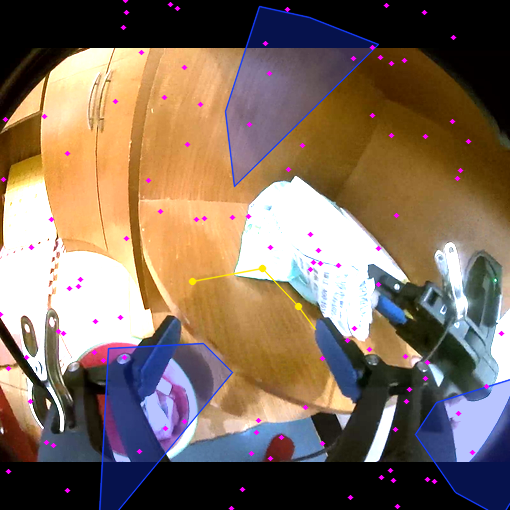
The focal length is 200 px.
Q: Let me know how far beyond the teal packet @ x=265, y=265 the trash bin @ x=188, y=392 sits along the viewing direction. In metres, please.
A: 0.074
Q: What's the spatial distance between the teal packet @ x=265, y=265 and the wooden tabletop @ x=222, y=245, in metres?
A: 0.059
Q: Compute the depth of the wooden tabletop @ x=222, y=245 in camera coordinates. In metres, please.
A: 0.215
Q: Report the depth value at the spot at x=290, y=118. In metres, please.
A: 0.205
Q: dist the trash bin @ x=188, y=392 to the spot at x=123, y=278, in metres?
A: 0.526
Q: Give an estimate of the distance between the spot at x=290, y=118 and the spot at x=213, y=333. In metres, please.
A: 0.275
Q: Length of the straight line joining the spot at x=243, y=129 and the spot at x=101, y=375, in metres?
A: 0.274
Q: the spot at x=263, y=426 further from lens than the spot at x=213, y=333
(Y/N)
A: Y
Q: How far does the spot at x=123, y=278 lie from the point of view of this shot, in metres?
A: 0.609
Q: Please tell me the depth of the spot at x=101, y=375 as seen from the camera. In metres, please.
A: 0.059
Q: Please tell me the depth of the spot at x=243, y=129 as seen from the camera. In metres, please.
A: 0.205
